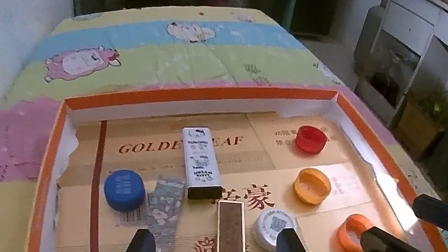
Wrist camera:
When the shallow orange-rimmed cardboard tray at (203, 94) is moved over to the gold box at (231, 243), does it end up farther from the camera or closer to it? -> Closer
Given the gold box at (231, 243), is the shallow orange-rimmed cardboard tray at (203, 94) down or up from it in the picture? -> Up
To get the gold box at (231, 243) over to the blue cap at (124, 190), would it have to go right or left in the image? -> Left
Which direction, right or left, gets the blue cap at (124, 190) over to the white Hello Kitty box at (202, 162)? -> Right
does moving the cartoon-print cloth at (149, 51) to the white Hello Kitty box at (202, 162) mean bringing it closer to the camera or farther from the camera? -> Closer
In image coordinates, must the blue cap at (124, 190) move up or down to reach the shallow orange-rimmed cardboard tray at (203, 94)? -> Up
